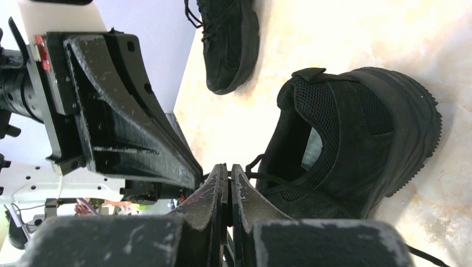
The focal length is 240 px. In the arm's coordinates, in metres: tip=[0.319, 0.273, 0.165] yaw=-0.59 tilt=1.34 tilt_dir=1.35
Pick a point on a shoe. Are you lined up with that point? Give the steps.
Shoe: at (230, 24)
Where the gripper would land if it went straight down: (363, 179)
Error right in the picture ~ -0.143 m
Error up in the picture ~ 0.248 m
Picture right, in the arm's axes = (cos(yaw), sin(yaw)) = (cos(-0.59), sin(-0.59)) = (0.831, -0.556)
Picture up, in the arm's axes = (-sin(yaw), cos(yaw)) = (0.556, 0.831)
Move = error right * picture right + error up * picture up = -0.143 * (0.831, -0.556) + 0.248 * (0.556, 0.831) = (0.019, 0.286) m
Target = tip + move = (0.319, 0.273) + (0.019, 0.286) = (0.338, 0.559) m
Length of the move = sqrt(0.019**2 + 0.286**2) = 0.287 m
Lined up (within 0.02 m)? 0.287 >= 0.02, so no
